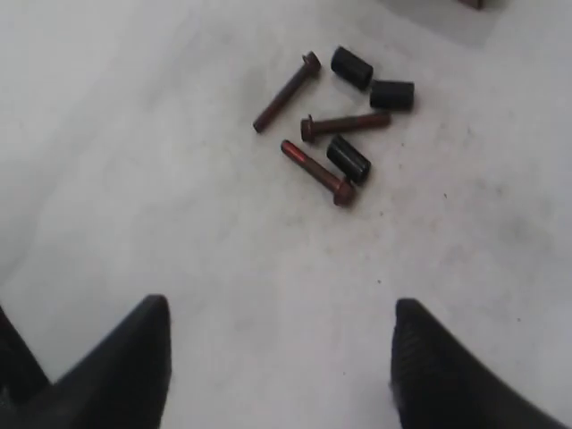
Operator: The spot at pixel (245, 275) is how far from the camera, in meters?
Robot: ~0.344m
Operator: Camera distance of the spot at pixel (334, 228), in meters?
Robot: ~0.334m
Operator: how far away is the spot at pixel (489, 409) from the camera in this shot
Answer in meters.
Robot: ~0.081m
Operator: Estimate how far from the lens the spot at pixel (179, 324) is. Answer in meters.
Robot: ~0.348m
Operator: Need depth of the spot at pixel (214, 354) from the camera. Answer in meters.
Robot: ~0.335m
